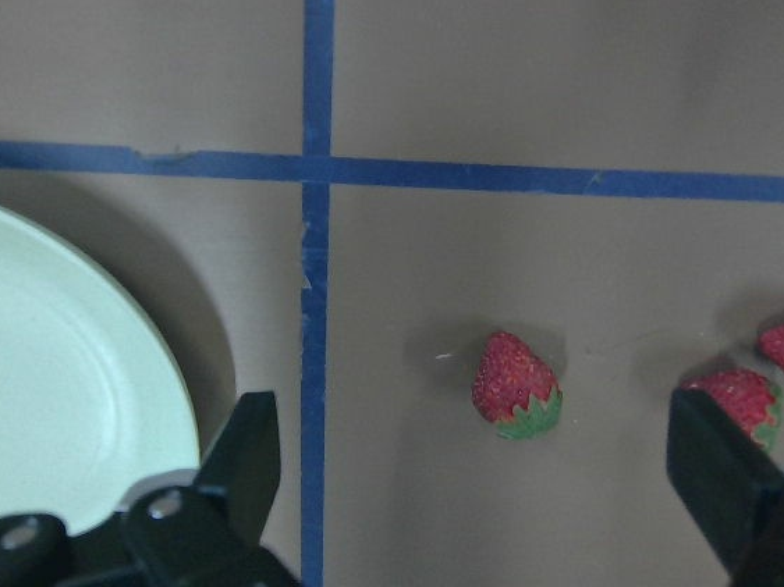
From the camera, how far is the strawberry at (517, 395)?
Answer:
About 23.1 centimeters
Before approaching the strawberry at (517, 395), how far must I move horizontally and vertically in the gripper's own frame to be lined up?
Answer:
Right by 2.0 centimeters / down by 2.7 centimeters
